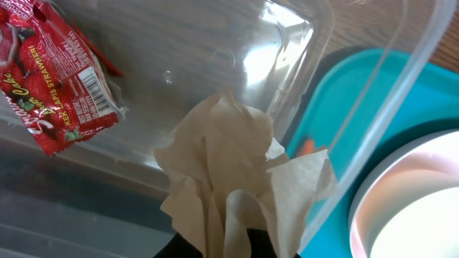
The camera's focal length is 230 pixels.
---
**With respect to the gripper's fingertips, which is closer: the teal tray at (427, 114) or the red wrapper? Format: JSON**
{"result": "red wrapper"}

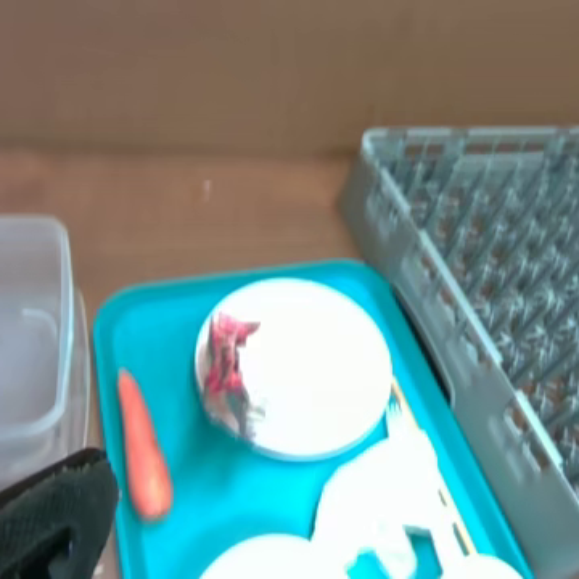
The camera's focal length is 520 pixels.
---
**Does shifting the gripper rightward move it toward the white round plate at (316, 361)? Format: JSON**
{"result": false}

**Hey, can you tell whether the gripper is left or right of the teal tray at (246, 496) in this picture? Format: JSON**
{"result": "right"}

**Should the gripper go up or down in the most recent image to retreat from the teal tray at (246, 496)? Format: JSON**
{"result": "up"}

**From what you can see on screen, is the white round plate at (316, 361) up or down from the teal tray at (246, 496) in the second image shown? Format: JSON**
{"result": "up"}

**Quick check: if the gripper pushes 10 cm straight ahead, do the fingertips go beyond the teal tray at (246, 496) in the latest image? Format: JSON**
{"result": false}

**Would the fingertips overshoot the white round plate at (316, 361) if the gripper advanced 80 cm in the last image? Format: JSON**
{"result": true}

